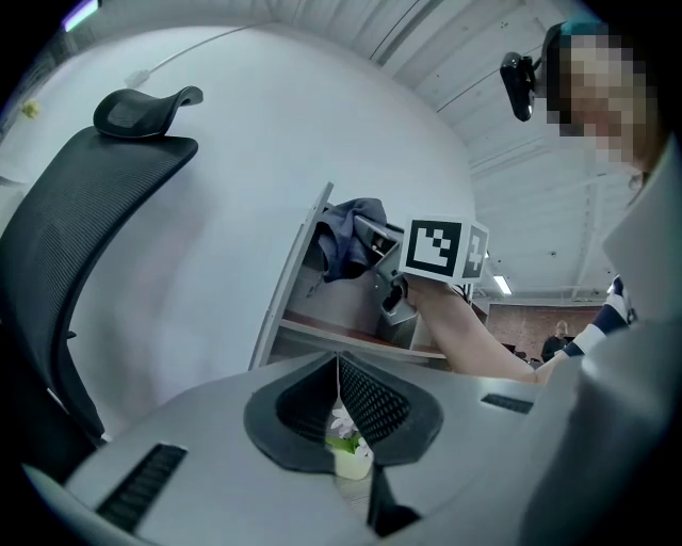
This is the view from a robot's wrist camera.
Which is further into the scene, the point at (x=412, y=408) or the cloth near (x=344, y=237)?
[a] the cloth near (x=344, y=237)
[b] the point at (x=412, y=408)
[a]
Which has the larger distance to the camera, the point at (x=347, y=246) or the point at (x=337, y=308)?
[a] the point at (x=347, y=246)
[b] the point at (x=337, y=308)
[b]
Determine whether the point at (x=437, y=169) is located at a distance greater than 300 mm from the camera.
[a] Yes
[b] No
[a]
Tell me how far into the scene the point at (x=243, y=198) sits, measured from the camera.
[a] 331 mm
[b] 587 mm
[a]
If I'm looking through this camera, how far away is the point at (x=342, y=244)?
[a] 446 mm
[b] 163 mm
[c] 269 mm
[c]
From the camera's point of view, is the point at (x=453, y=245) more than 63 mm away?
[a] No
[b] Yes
[b]
